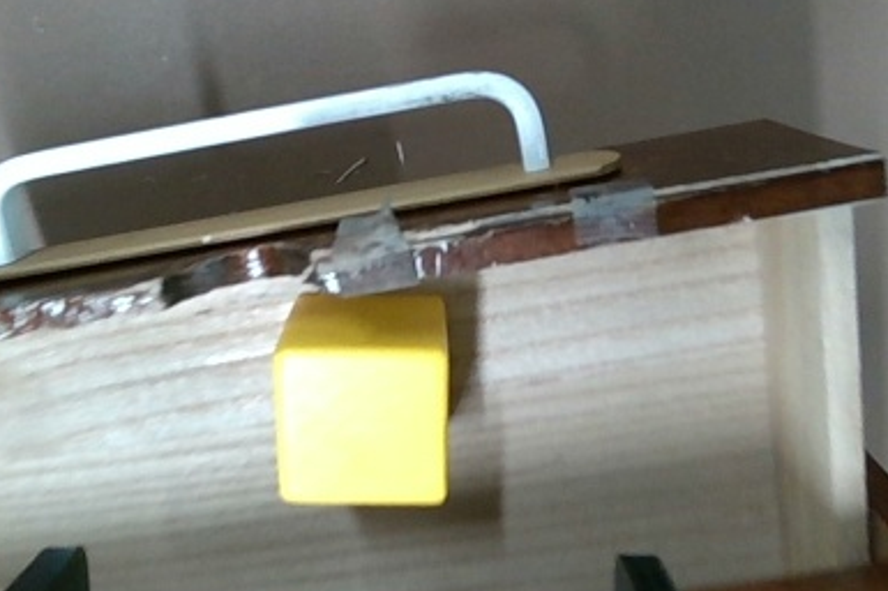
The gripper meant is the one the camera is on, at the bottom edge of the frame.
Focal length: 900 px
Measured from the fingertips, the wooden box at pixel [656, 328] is 162 millimetres away.
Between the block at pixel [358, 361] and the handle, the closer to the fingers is the block.
